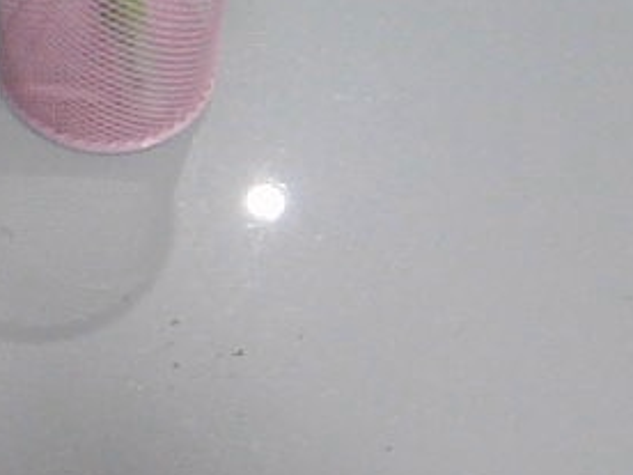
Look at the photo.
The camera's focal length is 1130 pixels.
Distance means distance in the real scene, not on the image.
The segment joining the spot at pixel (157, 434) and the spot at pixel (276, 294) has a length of 2.5 in.
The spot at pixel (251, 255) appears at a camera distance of 15.1 in.
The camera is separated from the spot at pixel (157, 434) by 13.6 in.
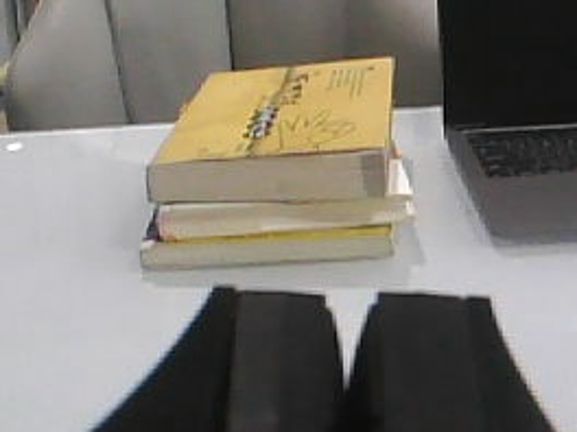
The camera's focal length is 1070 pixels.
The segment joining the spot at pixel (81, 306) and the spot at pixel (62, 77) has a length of 20.0 in.
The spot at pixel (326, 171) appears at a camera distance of 24.8 in.
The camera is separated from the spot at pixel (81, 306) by 24.4 in.
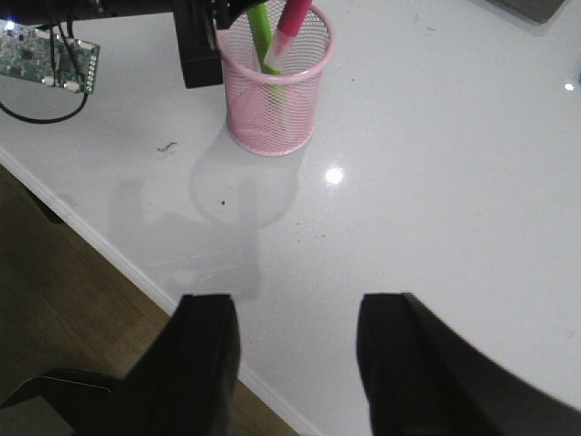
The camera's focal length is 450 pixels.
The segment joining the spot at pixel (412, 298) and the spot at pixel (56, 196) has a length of 13.4 in.
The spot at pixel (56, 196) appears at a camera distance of 14.4 in.
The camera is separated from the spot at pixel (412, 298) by 4.3 in.
